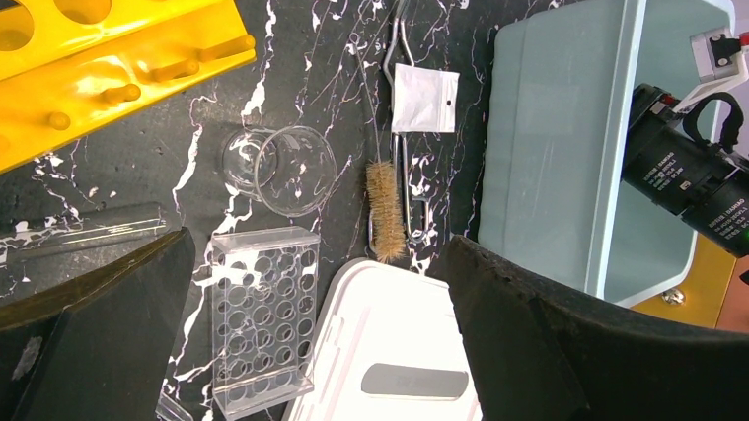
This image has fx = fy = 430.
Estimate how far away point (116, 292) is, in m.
0.095
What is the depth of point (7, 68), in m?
0.165
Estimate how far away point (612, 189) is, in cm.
33.7
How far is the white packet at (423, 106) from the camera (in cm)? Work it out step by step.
Actual span ≈ 5.7 cm
Endpoints: (422, 131), (426, 69)
Apparent span = √((426 − 422)² + (131 − 69)²) = 62 px
Depth = focal length × actual span ÷ apparent span = 430 × 5.7 ÷ 62 = 39.5 cm
